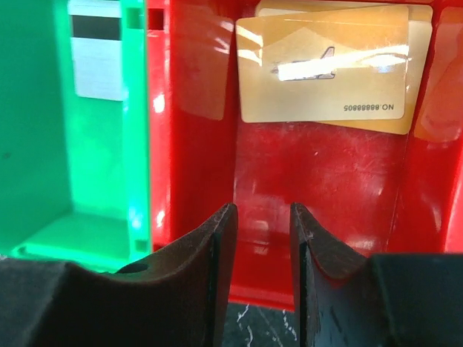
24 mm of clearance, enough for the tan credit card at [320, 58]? no
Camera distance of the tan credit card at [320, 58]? Roughly 16.2 cm.
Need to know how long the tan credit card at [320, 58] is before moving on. Estimated 8.4 cm.
